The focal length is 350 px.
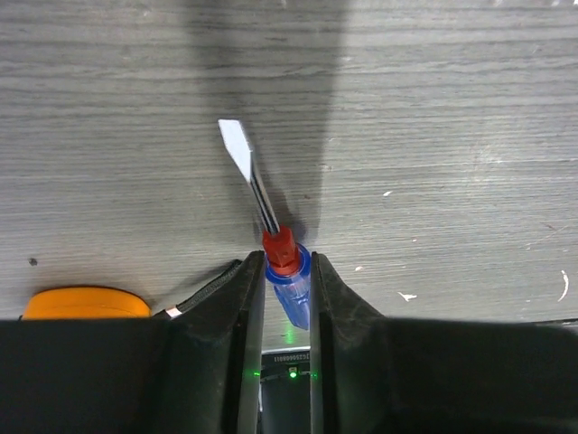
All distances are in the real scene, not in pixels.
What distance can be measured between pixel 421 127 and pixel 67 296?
6.66 inches

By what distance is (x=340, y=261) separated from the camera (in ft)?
0.584

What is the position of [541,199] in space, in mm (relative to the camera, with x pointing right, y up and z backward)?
(105, 8, -146)

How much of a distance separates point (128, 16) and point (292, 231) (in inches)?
3.78

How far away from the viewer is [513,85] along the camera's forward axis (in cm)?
9.5

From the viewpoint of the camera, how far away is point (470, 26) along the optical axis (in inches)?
3.13

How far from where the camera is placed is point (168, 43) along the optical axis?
76 mm

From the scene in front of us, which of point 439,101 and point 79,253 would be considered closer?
point 439,101

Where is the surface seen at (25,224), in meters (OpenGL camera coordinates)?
(-0.095, -0.002, -0.126)

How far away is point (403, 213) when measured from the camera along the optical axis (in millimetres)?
145

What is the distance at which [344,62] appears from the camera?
8.4 cm

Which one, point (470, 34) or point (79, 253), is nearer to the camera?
point (470, 34)

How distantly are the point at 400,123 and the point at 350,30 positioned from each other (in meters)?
0.034

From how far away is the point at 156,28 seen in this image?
73 mm

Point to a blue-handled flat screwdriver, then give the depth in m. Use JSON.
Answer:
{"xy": [291, 285], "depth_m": 0.152}

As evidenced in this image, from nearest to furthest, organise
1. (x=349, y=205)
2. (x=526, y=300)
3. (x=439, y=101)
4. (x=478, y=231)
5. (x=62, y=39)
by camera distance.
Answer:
1. (x=62, y=39)
2. (x=439, y=101)
3. (x=349, y=205)
4. (x=478, y=231)
5. (x=526, y=300)

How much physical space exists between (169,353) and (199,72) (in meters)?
0.064

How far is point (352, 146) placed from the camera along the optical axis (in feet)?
0.357

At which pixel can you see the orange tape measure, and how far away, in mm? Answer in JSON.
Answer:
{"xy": [86, 303], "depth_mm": 166}
